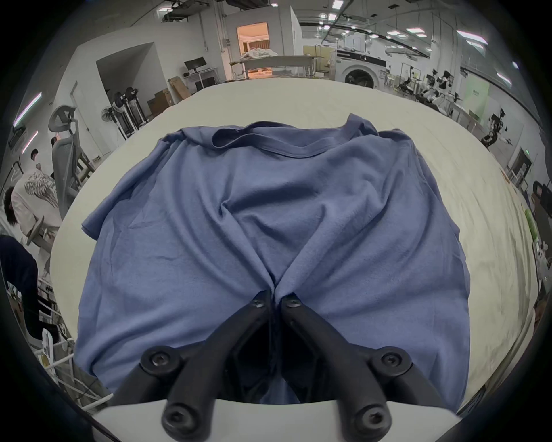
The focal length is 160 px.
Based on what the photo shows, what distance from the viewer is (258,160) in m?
0.215

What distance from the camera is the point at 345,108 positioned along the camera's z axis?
1.073 ft

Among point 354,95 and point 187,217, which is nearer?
point 187,217

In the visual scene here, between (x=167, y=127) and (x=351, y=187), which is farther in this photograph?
(x=167, y=127)

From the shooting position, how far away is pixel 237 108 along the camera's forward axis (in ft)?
1.159

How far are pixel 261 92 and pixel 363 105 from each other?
346 mm

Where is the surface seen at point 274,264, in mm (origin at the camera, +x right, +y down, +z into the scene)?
(-2, 45, 169)

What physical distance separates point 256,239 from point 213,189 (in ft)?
0.289

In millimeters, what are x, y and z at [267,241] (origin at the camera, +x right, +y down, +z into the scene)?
(-10, 22, 179)

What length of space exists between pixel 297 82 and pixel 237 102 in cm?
41.3

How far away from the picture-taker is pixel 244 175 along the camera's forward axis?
0.657ft

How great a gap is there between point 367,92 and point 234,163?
765 millimetres

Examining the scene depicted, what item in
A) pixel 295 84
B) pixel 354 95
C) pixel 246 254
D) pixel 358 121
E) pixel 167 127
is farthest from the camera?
pixel 295 84

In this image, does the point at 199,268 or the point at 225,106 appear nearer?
the point at 199,268

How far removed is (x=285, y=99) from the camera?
0.379m

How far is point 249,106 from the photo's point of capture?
13.90 inches

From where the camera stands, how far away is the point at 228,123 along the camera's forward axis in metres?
0.289

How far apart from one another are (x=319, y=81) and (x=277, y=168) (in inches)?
31.04

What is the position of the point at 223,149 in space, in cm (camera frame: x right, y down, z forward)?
(-8.4, -11.3, 23.2)

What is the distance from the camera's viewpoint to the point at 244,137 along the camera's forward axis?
22.6 centimetres

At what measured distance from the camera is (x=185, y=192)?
0.206m

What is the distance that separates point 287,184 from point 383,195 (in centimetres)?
12.4

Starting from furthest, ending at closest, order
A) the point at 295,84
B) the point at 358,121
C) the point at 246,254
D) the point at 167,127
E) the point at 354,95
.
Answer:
1. the point at 295,84
2. the point at 354,95
3. the point at 167,127
4. the point at 358,121
5. the point at 246,254
